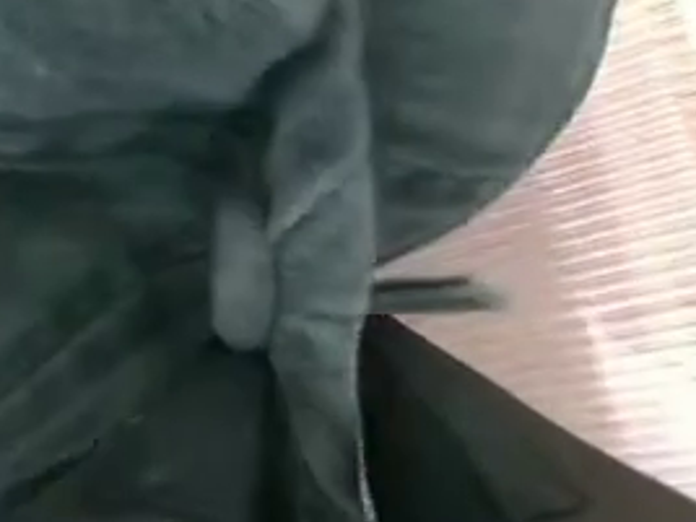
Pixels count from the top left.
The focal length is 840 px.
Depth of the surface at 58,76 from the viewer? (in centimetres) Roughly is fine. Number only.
8
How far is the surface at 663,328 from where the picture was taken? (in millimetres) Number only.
167
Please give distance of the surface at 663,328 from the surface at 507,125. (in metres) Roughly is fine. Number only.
0.08
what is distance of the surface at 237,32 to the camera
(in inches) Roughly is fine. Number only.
3
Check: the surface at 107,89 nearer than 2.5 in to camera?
no
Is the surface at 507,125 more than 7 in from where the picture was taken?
no
